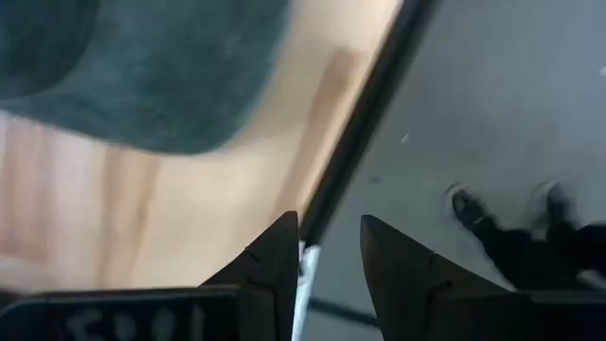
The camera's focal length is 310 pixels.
Question: How far do the arm's fingertips sit from the black frame rail at (365,124)?
Answer: 11.2 cm

Question: how far is the loose green hat at (143,66) off the gripper centerline, left or right?
Answer: left by 10.4 cm

Question: how much further does the gripper need to advance to be level with the loose green hat at (143,66)
Answer: 9.0 cm

Question: Which direction along the image's vertical axis must the gripper shift to point at the loose green hat at (143,66)?
Answer: up

